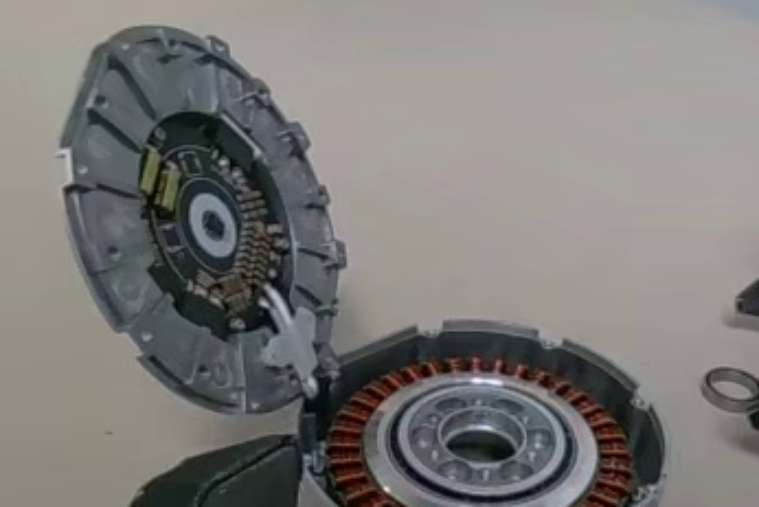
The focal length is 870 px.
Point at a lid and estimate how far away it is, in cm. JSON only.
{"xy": [211, 257], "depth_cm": 19.1}
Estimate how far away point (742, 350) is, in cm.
28.3
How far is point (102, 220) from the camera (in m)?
0.158
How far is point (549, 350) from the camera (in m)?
0.230
